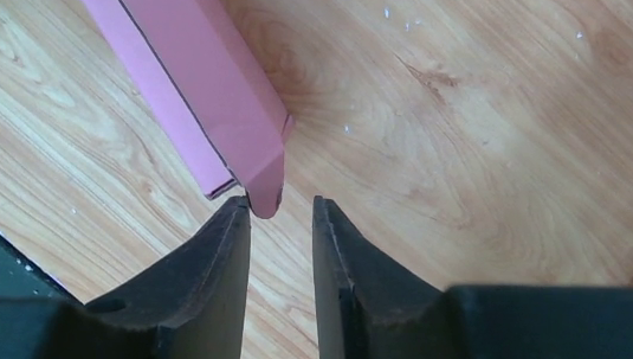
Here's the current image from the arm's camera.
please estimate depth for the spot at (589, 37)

I'd estimate 22.2 cm.

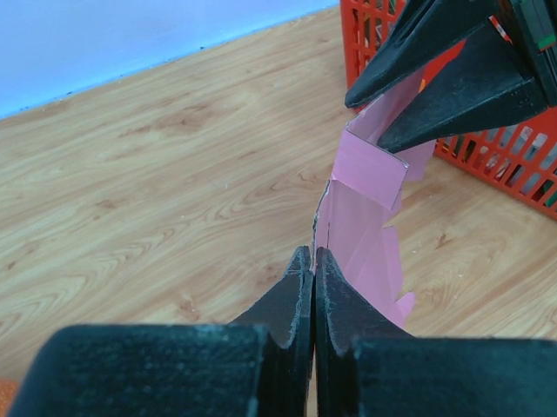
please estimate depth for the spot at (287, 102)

I'd estimate 56.5 cm.

